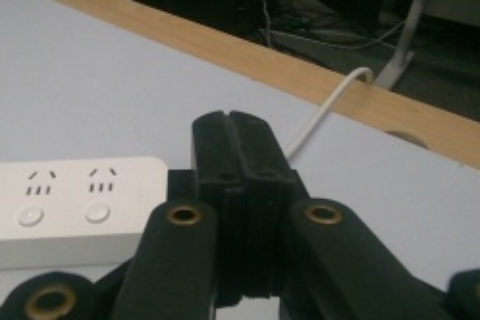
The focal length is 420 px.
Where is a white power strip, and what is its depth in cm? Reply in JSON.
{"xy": [41, 213], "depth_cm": 26.8}
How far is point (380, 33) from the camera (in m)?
1.92
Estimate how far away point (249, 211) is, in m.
0.07
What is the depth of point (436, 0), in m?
1.53
